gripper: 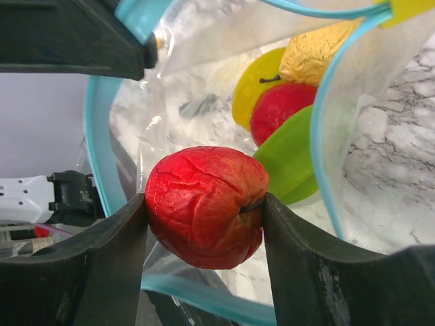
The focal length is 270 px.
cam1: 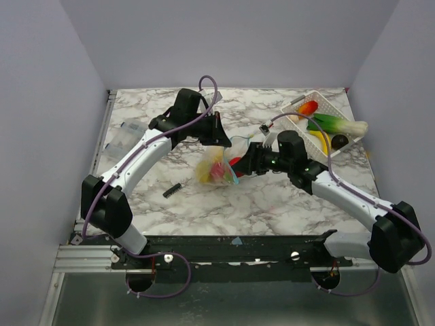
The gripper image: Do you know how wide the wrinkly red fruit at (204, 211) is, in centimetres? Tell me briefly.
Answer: Just about 5.6 centimetres.
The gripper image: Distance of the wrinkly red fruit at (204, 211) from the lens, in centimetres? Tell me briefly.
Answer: The depth is 11.1 centimetres.
